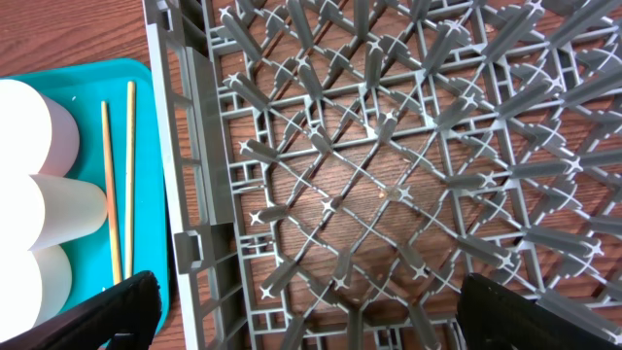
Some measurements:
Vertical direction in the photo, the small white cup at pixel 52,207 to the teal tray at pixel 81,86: up.
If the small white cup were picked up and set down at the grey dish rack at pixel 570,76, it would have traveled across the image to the right.
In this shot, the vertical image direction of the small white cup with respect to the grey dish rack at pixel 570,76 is down.
